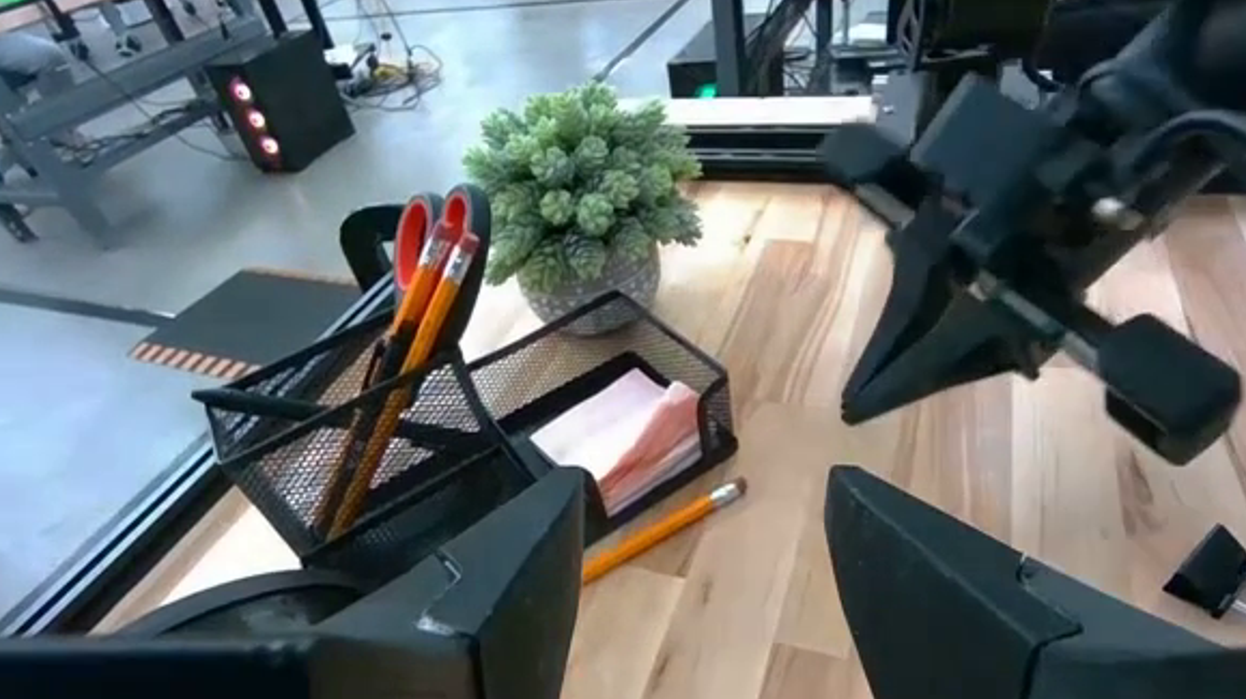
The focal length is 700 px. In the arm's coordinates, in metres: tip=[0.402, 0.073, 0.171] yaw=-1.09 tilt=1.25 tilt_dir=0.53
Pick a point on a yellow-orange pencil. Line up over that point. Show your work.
Yellow-orange pencil: pixel (644, 538)
Where the gripper would land: below the picture
Offset right in the picture ≈ -0.045 m
Offset up in the picture ≈ 0.139 m
Picture right, in the arm's axes = (cos(yaw), sin(yaw)) = (cos(-1.09), sin(-1.09)) = (0.462, -0.887)
Picture up, in the arm's axes = (-sin(yaw), cos(yaw)) = (0.887, 0.462)
Move = offset right × picture right + offset up × picture up = -0.045 × (0.462, -0.887) + 0.139 × (0.887, 0.462) = (0.103, 0.104) m
Goal = tip + move = (0.402, 0.073) + (0.103, 0.104) = (0.505, 0.177) m
Length of the move = √(0.103² + 0.104²) = 0.146 m
Lined up before moving (within 0.02 m)? 0.146 ≥ 0.02, so no
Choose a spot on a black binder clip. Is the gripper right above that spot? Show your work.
Black binder clip: pixel (1219, 568)
Where the gripper would land: below the picture
Offset right in the picture ≈ 0.186 m
Offset up in the picture ≈ 0.093 m
Picture right, in the arm's axes = (cos(yaw), sin(yaw)) = (cos(-1.09), sin(-1.09)) = (0.462, -0.887)
Picture up, in the arm's axes = (-sin(yaw), cos(yaw)) = (0.887, 0.462)
Move = offset right × picture right + offset up × picture up = 0.186 × (0.462, -0.887) + 0.093 × (0.887, 0.462) = (0.168, -0.122) m
Goal = tip + move = (0.402, 0.073) + (0.168, -0.122) = (0.570, -0.049) m
Length of the move = √(0.168² + (-0.122)²) = 0.208 m
Lined up (within 0.02 m)? 0.208 ≥ 0.02, so no
